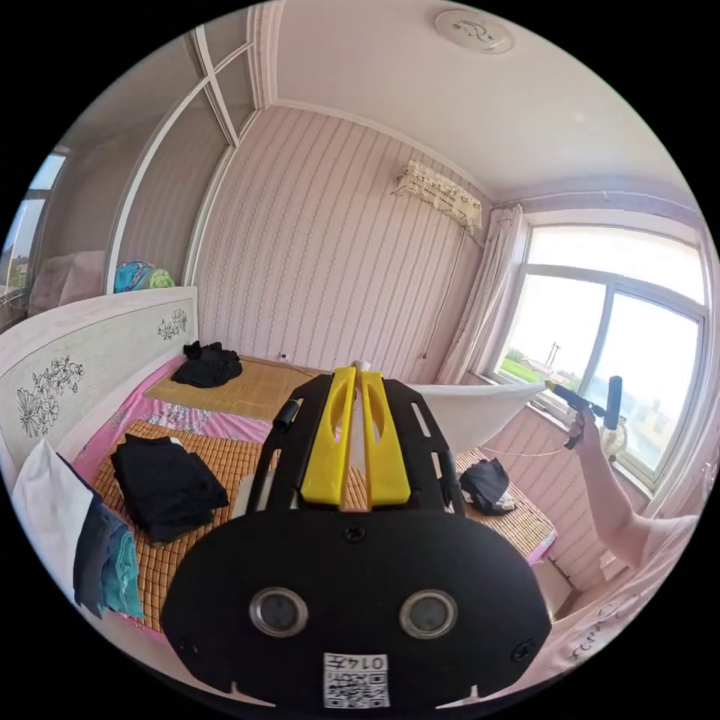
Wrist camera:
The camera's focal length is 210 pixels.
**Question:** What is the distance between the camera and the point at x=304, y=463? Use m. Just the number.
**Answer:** 0.068

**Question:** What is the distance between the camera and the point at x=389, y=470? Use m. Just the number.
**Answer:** 0.068

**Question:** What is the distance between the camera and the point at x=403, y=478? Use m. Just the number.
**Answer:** 0.065

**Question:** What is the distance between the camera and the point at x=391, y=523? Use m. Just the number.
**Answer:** 0.048

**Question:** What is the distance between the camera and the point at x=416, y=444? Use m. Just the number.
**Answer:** 0.076

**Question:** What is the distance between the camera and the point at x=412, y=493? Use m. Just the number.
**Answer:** 0.061

